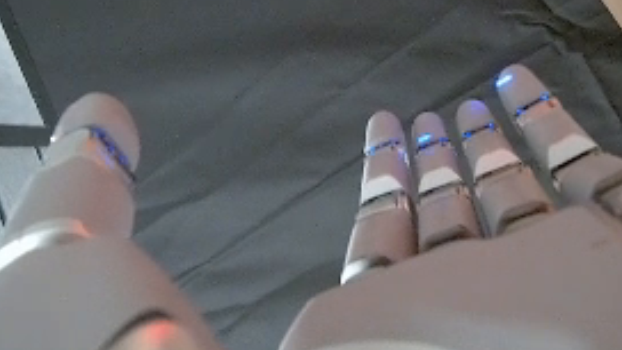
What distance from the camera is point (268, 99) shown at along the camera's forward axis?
76.3 centimetres

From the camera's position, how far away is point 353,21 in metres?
0.696

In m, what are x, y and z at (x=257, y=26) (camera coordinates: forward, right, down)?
(0.766, -0.078, -0.210)

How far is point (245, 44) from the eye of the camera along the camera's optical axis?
776 millimetres

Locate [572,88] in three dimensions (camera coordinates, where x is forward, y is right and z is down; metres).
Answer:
(0.575, 0.317, -0.097)

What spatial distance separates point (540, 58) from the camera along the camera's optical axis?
58.8 centimetres

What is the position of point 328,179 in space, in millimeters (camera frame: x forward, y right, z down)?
(729, 28, 3)

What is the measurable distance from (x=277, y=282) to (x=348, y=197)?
0.544 feet

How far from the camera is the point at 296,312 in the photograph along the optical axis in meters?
0.776

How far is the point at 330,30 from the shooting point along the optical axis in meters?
0.712

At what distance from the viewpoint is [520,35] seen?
59.7cm

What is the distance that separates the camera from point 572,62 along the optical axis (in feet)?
1.878

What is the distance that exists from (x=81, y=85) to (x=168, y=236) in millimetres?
293

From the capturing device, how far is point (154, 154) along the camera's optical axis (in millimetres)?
863

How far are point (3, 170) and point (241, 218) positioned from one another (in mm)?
1262

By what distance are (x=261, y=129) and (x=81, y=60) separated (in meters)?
0.374
